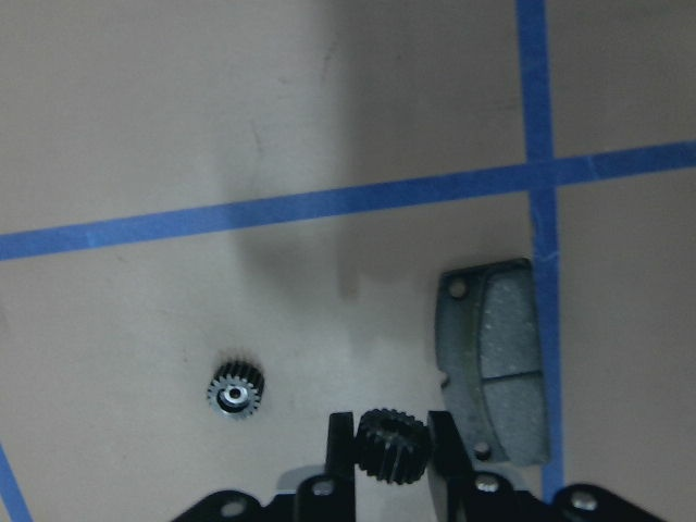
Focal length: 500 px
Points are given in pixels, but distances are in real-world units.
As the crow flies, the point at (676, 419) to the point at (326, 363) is 0.153 m.
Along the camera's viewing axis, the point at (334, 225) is 0.190 m out.
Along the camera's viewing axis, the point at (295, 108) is 0.178 m out.
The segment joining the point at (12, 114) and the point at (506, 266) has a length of 0.186 m.
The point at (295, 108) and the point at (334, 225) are 0.044 m apart.
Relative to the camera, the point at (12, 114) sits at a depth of 0.177 m.
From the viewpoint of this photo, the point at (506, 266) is 0.189 m away.
